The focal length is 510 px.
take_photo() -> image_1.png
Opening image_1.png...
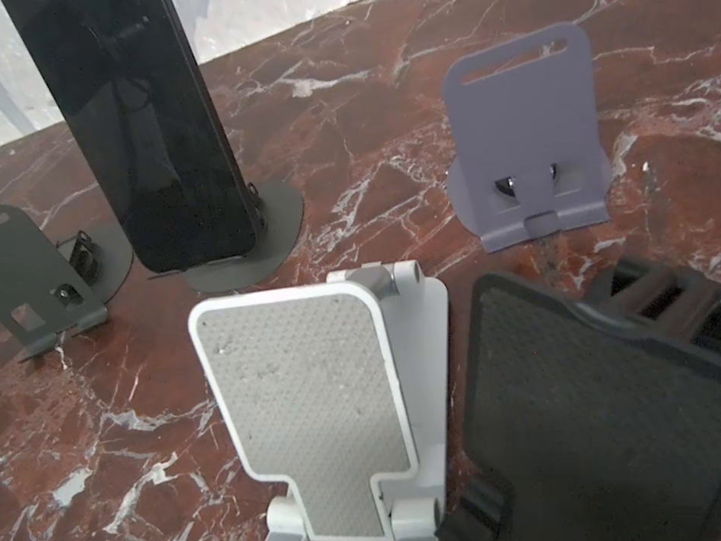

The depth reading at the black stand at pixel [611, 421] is 12 centimetres.
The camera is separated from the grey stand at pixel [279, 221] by 33 centimetres.
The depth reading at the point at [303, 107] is 39 centimetres.
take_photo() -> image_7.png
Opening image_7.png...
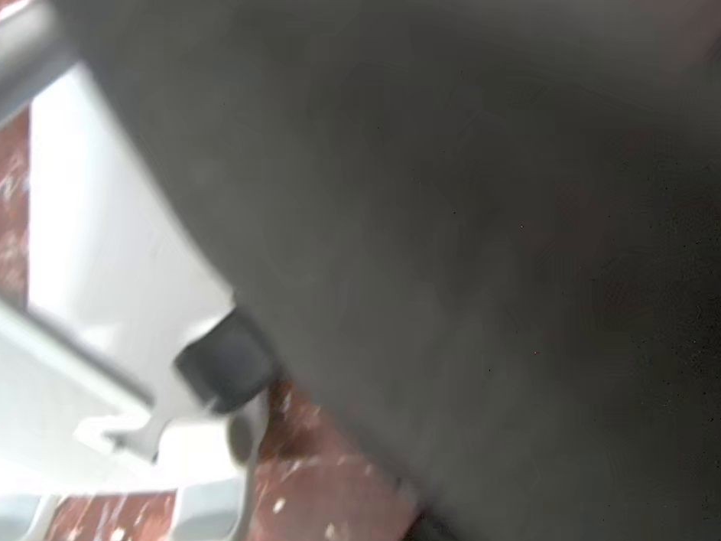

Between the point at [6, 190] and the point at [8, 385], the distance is 11 centimetres.
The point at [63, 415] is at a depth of 9 centimetres.
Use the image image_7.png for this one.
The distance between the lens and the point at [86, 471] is 11 centimetres.
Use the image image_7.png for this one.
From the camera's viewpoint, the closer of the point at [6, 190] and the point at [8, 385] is the point at [8, 385].
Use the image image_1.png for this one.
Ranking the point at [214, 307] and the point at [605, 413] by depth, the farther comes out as the point at [214, 307].
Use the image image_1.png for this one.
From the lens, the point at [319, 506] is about 19 centimetres away.
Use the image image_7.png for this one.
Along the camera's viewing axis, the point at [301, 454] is 12 centimetres out.
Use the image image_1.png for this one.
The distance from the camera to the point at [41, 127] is 59 centimetres.
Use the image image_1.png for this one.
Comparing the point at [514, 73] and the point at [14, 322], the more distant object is the point at [14, 322].
